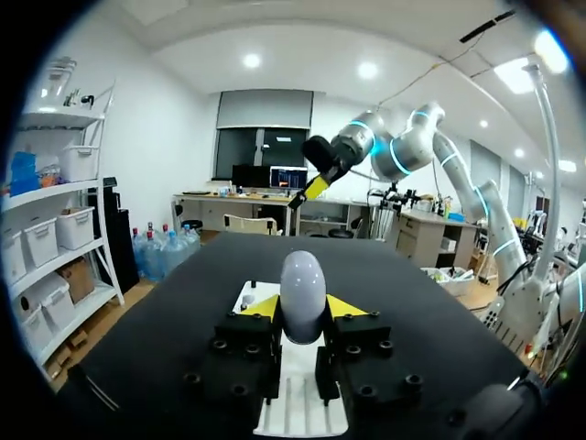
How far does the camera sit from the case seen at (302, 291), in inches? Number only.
3.4
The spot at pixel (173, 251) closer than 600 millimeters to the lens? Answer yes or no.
no
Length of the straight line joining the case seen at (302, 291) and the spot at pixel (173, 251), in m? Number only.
1.697
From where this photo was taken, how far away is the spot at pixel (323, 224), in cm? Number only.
268.3
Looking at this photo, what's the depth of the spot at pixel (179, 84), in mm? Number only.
1730
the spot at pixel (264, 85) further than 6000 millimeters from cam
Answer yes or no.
no
